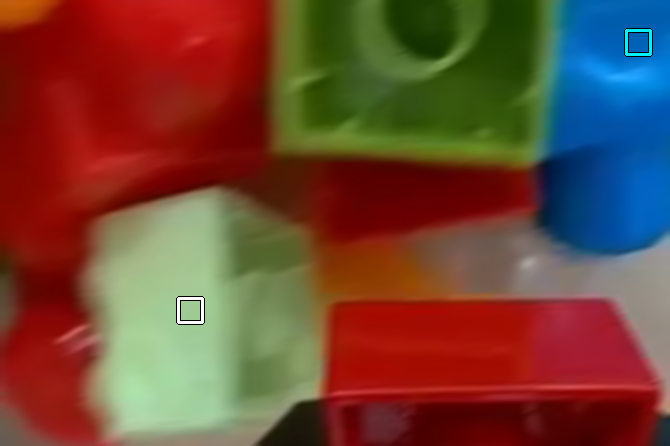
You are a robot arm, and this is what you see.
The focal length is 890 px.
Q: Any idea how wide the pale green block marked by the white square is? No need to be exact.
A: 3 centimeters
